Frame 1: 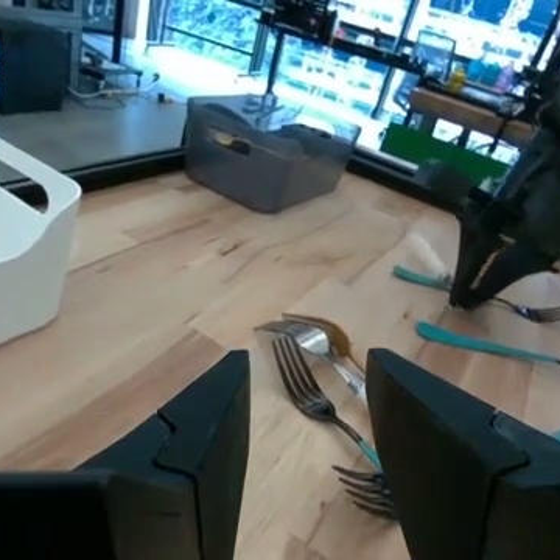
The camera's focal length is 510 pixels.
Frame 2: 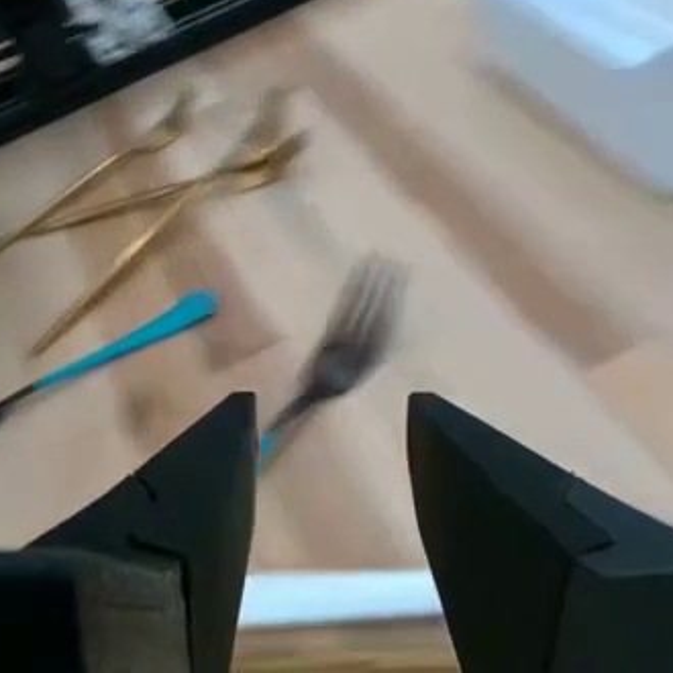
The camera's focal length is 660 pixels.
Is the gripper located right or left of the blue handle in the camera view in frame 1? left
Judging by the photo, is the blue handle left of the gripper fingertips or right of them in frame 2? left
